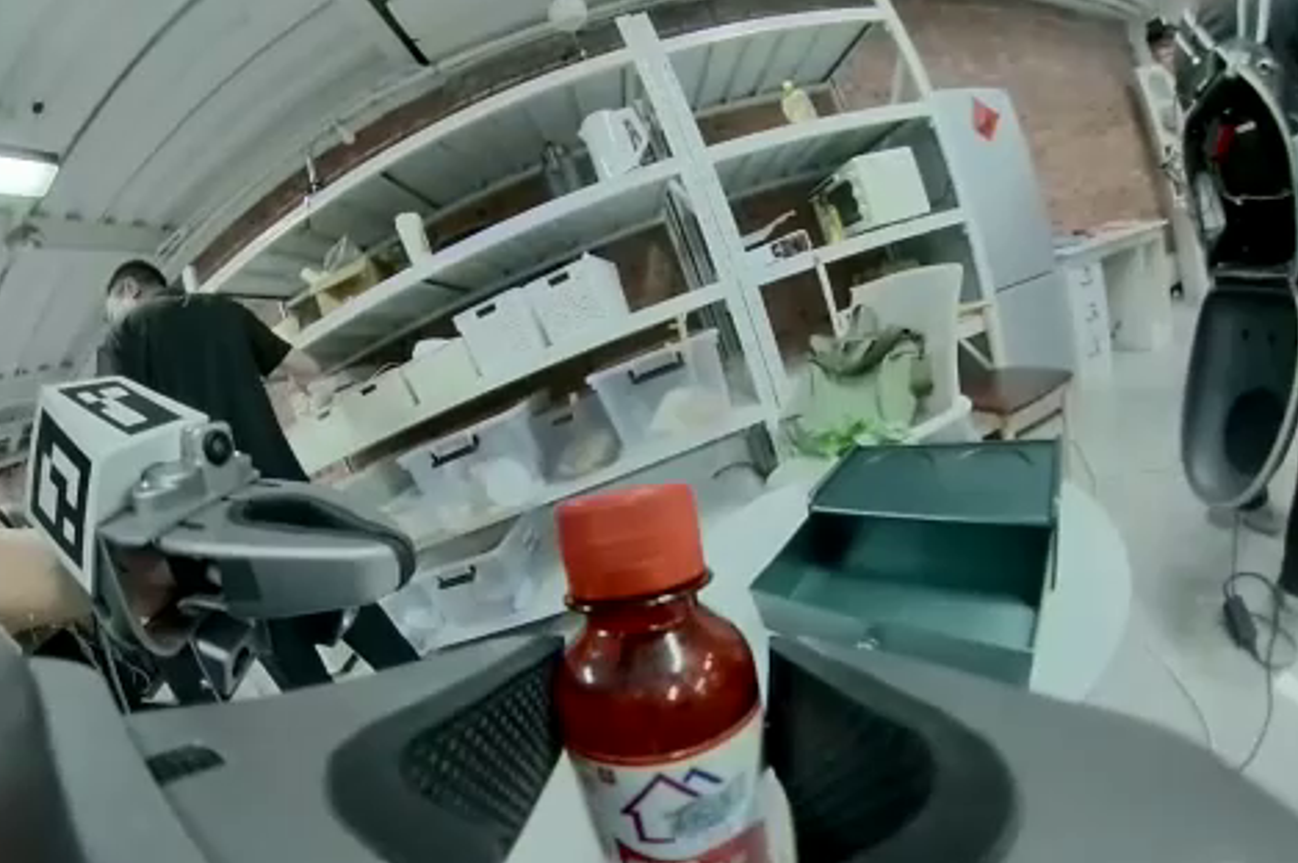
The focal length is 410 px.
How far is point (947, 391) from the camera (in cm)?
90.7
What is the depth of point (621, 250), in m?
1.825
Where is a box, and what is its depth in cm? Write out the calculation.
Position in the image: (582, 300)
Endpoints: (565, 268), (595, 333)
Apparent size = √((595 − 565)² + (333 − 268)²) = 72 px
Physical size ≈ 23.1 cm
Depth = focal length × physical size / apparent size = 410 × 23.1 / 72 = 131.5 cm
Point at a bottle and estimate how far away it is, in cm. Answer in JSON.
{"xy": [654, 687], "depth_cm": 8.4}
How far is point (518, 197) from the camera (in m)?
1.714
